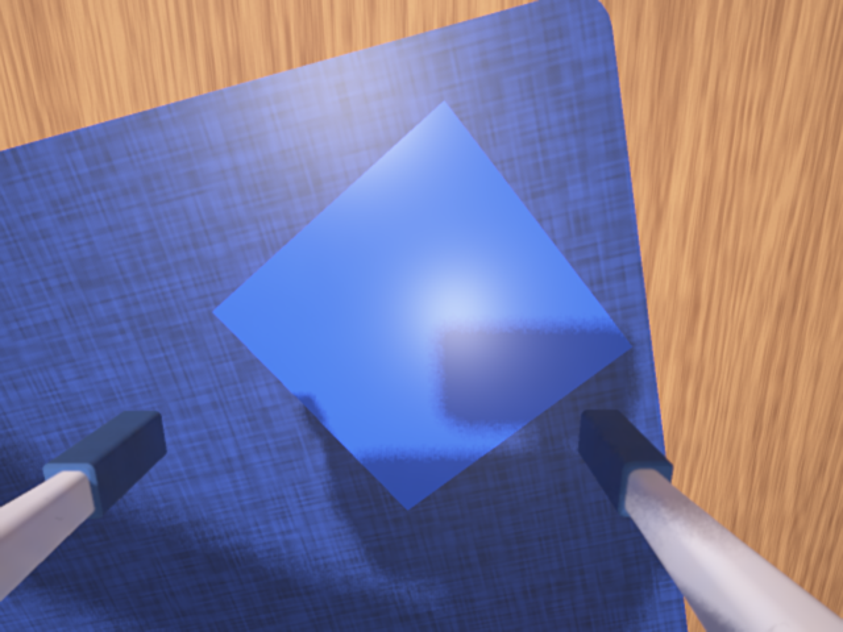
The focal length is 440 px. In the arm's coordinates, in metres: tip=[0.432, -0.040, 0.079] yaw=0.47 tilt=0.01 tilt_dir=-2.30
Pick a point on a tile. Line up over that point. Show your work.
Tile: pixel (424, 314)
Where the gripper would land: (394, 336)
Offset right in the image ≈ 0.011 m
Offset up in the image ≈ 0.009 m
Image right, in the arm's axes = (cos(yaw), sin(yaw)) = (cos(0.47), sin(0.47)) = (0.892, 0.453)
Image up, in the arm's axes = (-sin(yaw), cos(yaw)) = (-0.453, 0.892)
Move = offset right * image right + offset up * image up = 0.011 * (0.892, 0.453) + 0.009 * (-0.453, 0.892) = (0.006, 0.013) m
New position = tip + move = (0.432, -0.040) + (0.006, 0.013) = (0.438, -0.027) m
Distance to move = sqrt(0.006^2 + 0.013^2) = 0.014 m
Lined up to begin with (within 0.02 m)? 0.014 < 0.02, so yes
